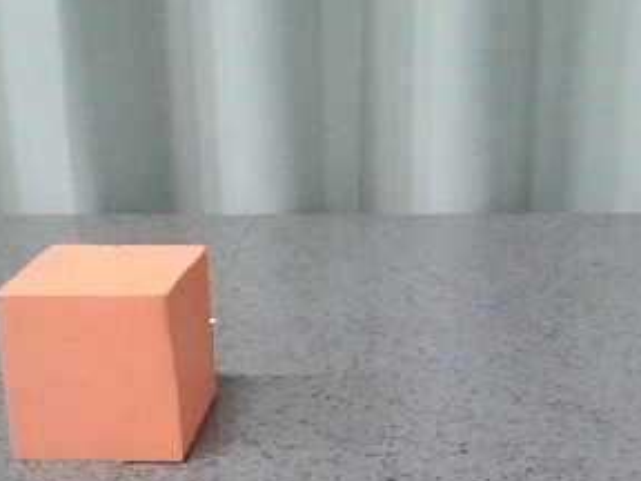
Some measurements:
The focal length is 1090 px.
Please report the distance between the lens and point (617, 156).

approximately 70.8 cm

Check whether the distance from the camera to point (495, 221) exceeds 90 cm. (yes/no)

no

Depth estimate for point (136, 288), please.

approximately 37.5 cm

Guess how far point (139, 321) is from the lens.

approximately 37.0 cm

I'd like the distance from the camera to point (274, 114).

approximately 70.4 cm

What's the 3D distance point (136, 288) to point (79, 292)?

approximately 1.9 cm

